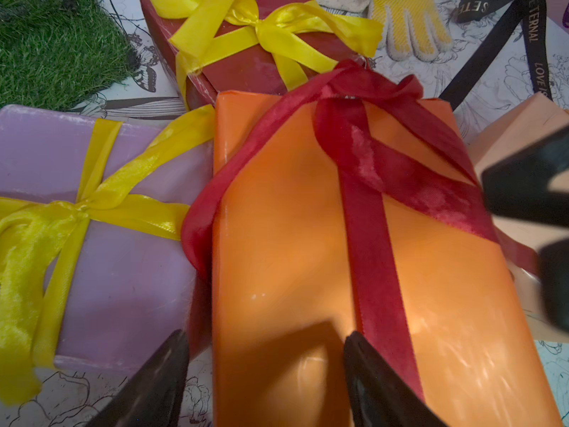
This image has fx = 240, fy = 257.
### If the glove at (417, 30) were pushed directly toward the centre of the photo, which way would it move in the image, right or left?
left

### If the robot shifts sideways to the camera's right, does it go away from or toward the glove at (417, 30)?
toward

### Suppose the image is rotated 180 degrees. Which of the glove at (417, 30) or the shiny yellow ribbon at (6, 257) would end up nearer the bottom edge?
the glove

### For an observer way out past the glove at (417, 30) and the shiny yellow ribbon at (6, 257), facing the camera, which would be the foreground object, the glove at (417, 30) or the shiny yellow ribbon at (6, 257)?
the glove

